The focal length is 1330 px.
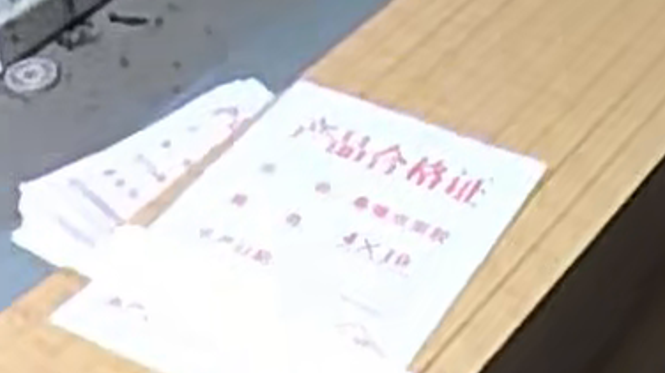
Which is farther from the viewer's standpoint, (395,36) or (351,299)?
(395,36)

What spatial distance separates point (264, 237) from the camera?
33.1cm

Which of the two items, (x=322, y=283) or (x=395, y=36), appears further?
(x=395, y=36)

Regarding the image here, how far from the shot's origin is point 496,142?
35.8 cm

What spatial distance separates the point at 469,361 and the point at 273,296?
50mm

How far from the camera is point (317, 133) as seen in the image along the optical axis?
360mm

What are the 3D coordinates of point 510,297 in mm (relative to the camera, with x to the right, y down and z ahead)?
(42, 26, 312)

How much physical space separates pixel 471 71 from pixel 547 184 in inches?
1.96

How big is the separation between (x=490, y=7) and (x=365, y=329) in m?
0.135

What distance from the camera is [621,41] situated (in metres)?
0.387

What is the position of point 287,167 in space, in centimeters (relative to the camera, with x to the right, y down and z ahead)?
(-1.2, -0.5, 34.9)

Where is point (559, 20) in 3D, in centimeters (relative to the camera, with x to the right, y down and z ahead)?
(6.8, -5.0, 39.3)

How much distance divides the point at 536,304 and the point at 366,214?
0.051 m

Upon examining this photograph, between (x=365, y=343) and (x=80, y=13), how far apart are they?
6.093 feet

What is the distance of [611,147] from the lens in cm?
35.1

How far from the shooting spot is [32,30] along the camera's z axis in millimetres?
2040

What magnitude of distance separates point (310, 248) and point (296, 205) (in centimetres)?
1.4

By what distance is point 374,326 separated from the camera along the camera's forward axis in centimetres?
30.8

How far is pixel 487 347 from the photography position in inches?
11.85

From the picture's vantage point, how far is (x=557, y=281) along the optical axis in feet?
1.043

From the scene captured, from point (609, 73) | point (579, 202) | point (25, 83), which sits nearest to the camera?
point (579, 202)

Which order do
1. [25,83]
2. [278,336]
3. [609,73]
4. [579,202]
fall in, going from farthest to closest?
[25,83]
[609,73]
[579,202]
[278,336]

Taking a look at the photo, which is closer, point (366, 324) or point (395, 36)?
point (366, 324)
